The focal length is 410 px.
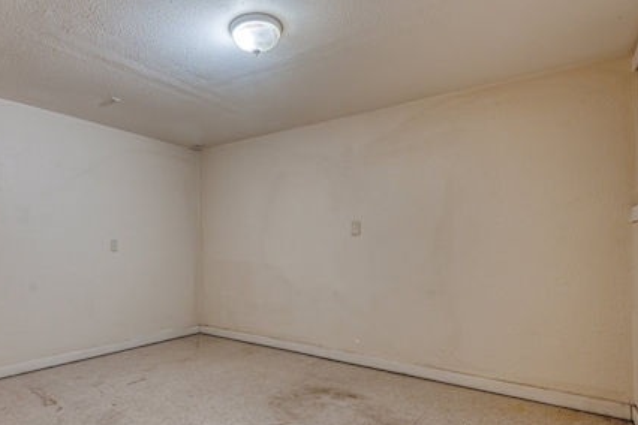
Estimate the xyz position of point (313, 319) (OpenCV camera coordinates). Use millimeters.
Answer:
(-82, 1099, 4124)

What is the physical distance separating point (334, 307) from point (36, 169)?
3.06 m

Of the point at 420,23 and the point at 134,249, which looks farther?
the point at 134,249

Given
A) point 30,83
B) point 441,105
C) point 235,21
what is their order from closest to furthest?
point 235,21 < point 30,83 < point 441,105

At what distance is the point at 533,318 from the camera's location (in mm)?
3179

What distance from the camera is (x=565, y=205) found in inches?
124

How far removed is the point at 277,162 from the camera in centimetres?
448

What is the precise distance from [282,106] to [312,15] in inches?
57.4

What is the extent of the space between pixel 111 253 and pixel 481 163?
3.52 m

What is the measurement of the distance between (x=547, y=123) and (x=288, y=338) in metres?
2.95

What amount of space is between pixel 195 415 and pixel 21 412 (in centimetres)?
115

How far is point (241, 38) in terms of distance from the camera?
230 cm

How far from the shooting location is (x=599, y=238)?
3.03m

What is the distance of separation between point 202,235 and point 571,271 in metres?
3.74

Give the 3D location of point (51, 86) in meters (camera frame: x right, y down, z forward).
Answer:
(-2.08, -0.99, 2.92)

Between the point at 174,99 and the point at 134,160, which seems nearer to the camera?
the point at 174,99

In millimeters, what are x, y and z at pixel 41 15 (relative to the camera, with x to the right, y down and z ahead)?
(-1509, -1068, 2049)

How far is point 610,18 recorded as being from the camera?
2.55 meters

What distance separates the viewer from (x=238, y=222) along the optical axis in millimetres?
4718

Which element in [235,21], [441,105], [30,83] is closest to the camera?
[235,21]

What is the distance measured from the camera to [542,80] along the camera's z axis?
3264 mm

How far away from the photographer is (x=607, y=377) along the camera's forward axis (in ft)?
9.60

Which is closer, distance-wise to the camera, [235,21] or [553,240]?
[235,21]
